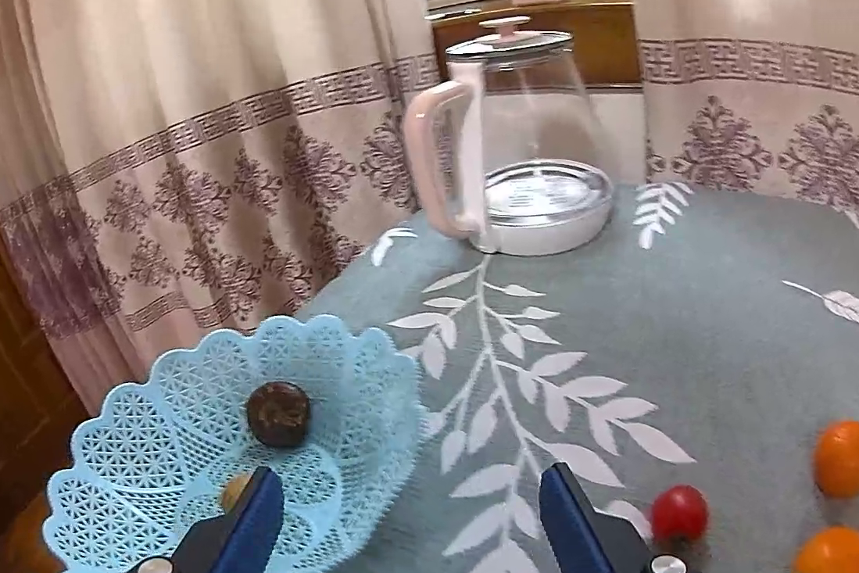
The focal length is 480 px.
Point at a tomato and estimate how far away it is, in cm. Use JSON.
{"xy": [678, 511], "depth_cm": 17.7}
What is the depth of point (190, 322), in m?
1.13
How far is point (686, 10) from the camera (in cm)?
35.2
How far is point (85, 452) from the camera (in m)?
0.23
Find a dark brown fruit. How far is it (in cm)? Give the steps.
Pixel: (279, 410)
Edges: (278, 381), (278, 447)
Size in pixels = 447 - 381 = 66 px
Real size: about 4.0 cm
Depth = focal length * real size / size in pixels = 480 * 4.0 / 66 = 29.1 cm
